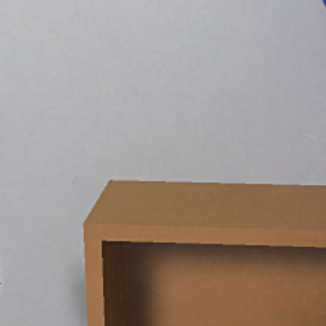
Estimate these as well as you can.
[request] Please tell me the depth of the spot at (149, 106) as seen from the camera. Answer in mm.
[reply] about 147 millimeters
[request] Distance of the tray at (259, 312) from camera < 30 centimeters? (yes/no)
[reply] yes
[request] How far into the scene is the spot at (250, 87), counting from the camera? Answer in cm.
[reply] about 14.2 centimeters
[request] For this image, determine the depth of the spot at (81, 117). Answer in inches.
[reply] about 5.9 inches
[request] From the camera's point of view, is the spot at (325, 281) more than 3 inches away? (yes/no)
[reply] yes
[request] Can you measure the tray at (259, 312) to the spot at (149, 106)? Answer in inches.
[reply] about 3.1 inches
